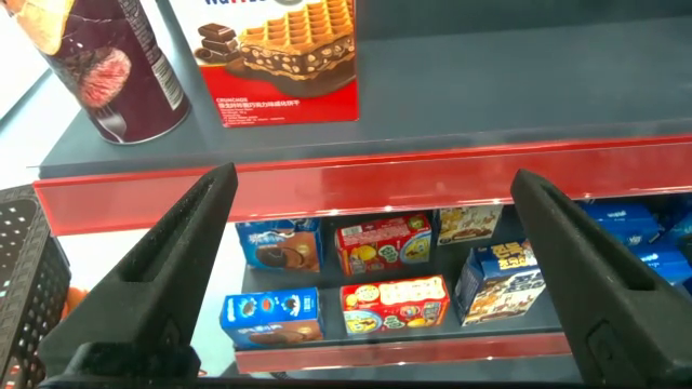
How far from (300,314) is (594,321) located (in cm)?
43.2

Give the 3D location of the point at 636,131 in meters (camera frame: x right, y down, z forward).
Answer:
(0.189, -0.043, 0.228)

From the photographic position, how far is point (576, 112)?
9.30 inches

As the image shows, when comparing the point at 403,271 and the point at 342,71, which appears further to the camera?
the point at 403,271

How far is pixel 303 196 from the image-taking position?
23.7 cm

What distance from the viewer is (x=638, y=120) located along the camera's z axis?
0.227 m

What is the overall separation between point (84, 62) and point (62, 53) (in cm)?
1.1

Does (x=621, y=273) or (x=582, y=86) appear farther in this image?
(x=582, y=86)

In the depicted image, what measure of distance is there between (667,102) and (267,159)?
0.901 feet

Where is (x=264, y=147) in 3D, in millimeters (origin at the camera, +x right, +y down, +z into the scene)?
(-52, -33, 228)

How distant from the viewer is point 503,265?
1.430 ft

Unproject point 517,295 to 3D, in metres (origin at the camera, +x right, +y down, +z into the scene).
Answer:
(0.232, 0.132, 0.475)

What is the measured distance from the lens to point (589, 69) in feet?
0.877

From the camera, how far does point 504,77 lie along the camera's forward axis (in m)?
0.266

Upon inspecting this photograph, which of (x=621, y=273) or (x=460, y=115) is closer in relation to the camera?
(x=621, y=273)

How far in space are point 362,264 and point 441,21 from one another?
375 millimetres

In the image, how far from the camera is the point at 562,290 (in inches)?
3.72

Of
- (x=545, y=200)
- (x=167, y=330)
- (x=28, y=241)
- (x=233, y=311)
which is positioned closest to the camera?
(x=167, y=330)

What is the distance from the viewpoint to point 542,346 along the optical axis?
535mm

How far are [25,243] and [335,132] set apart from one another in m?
0.249

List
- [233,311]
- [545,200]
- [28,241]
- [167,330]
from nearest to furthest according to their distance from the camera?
[167,330] < [545,200] < [28,241] < [233,311]

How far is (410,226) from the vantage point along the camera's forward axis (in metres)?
0.540

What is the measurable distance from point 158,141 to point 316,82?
11.7cm
